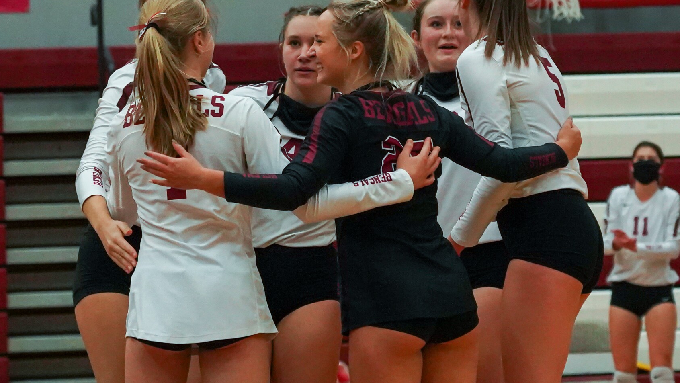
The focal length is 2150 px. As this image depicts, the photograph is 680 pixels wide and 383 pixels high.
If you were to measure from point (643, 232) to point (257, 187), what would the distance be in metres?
8.10

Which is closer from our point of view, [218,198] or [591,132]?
[218,198]

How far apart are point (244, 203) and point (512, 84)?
1175mm

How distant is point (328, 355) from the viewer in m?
5.81

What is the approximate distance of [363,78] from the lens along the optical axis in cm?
555

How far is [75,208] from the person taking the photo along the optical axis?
50.5 ft

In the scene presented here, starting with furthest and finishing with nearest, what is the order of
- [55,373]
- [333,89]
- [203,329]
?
[55,373], [333,89], [203,329]

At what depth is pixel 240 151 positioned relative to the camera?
17.6 feet

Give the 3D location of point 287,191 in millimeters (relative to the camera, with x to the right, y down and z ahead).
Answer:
(-126, 1, 5097)

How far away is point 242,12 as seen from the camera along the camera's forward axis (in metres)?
17.0

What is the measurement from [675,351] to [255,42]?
4.07m

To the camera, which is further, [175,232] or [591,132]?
[591,132]

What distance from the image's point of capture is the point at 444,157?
5.70 m

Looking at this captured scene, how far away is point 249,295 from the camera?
17.4 feet

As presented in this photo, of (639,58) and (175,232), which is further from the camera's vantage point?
(639,58)

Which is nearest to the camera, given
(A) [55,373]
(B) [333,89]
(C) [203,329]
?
(C) [203,329]

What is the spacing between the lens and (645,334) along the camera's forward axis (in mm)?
15322

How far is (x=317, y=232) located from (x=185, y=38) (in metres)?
0.87

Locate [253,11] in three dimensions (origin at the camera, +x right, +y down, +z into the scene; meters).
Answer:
(-0.68, -1.42, 16.96)

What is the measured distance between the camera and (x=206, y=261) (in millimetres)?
5245

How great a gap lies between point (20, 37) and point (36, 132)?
142 centimetres

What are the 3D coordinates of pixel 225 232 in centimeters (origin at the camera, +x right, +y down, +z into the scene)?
(-28, 10, 534)

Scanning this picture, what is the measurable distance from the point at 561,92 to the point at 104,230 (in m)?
1.42
